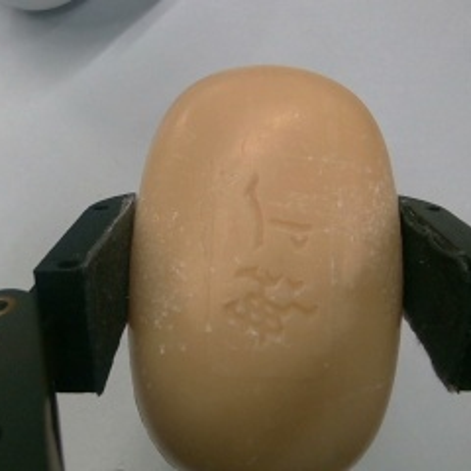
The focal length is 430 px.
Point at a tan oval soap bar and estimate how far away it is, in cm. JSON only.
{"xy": [265, 299], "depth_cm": 8.1}
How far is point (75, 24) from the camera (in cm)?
23.6
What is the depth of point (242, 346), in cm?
8.0
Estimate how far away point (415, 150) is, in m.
0.21
